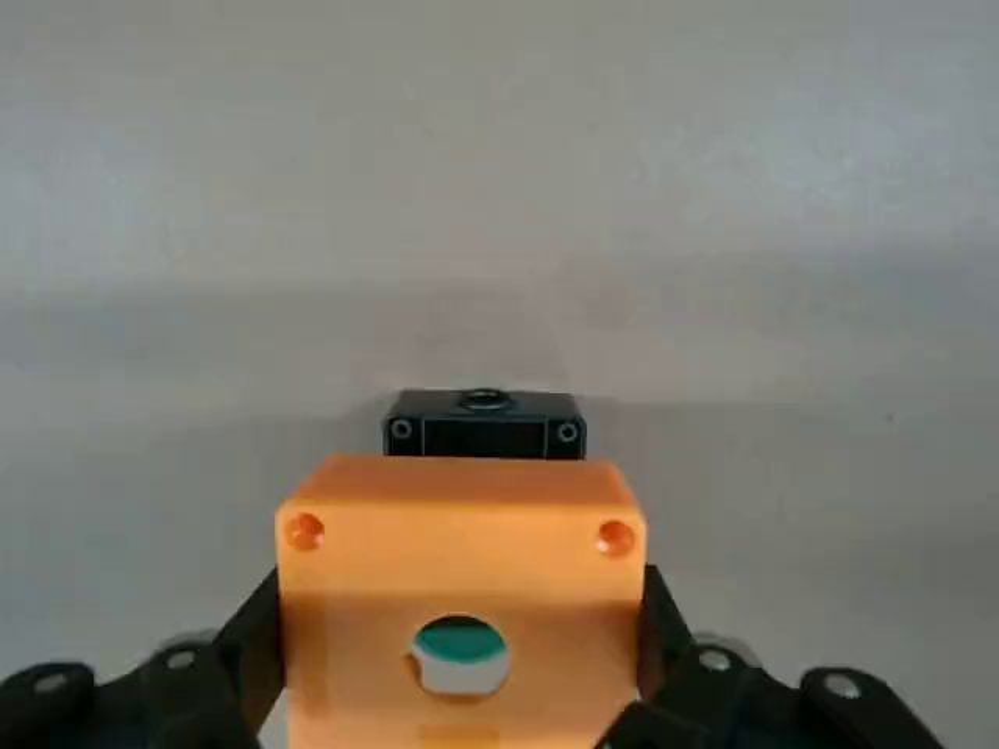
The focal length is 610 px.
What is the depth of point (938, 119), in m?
0.219
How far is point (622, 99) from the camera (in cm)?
21.5
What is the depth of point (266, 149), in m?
0.217
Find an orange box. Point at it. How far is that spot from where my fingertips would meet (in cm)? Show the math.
Where the fingertips would meet: pixel (470, 579), depth ≈ 15.6 cm
Orange box: pixel (528, 546), depth ≈ 12.4 cm
Ahead = object depth - fingertip depth = 12.4 - 15.6 = -3.2 cm
Right of the fingertips ≈ 1.4 cm
Down from the fingertips ≈ -1.7 cm
Total distance = sqrt(ahead^2 + right^2 + down^2) = sqrt((-3.2)^2 + 1.4^2 + (-1.7)^2) = 3.9 cm
